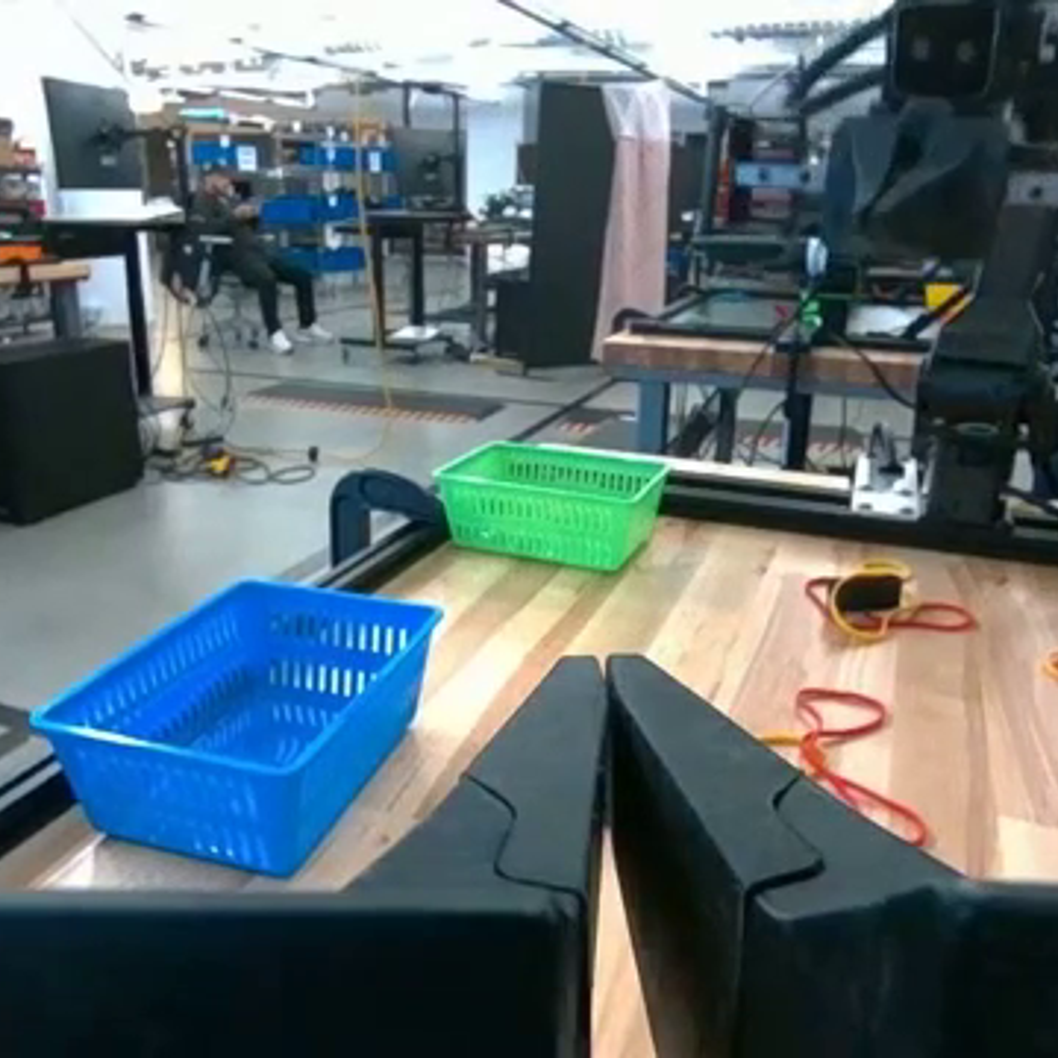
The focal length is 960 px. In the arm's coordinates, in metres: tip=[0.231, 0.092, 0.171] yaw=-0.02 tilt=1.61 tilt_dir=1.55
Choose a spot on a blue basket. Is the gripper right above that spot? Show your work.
Blue basket: pixel (218, 789)
Going straight down, the gripper lands: below the picture
Gap right in the picture ≈ -0.120 m
Gap up in the picture ≈ 0.194 m
Picture right, in the arm's axes = (cos(yaw), sin(yaw)) = (cos(-0.02), sin(-0.02)) = (1.000, -0.020)
Picture up, in the arm's axes = (-sin(yaw), cos(yaw)) = (0.020, 1.000)
Move = gap right × picture right + gap up × picture up = -0.120 × (1.000, -0.020) + 0.194 × (0.020, 1.000) = (-0.116, 0.196) m
Goal = tip + move = (0.231, 0.092) + (-0.116, 0.196) = (0.115, 0.288) m
Length of the move = √((-0.116)² + 0.196²) = 0.228 m
Lined up (within 0.02 m)? 0.228 ≥ 0.02, so no
